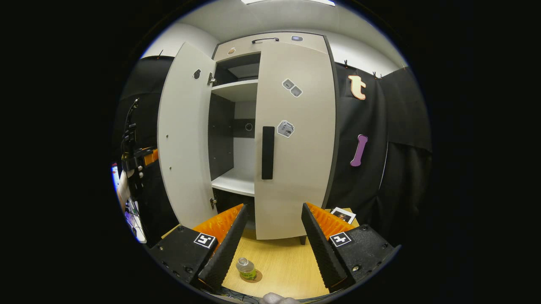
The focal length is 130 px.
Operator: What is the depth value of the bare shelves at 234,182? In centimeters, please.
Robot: 54.8
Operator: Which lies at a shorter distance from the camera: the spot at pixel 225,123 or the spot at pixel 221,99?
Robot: spot at pixel 221,99
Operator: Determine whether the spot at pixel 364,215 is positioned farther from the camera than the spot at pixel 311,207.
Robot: yes
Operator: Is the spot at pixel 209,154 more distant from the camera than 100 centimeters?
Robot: no
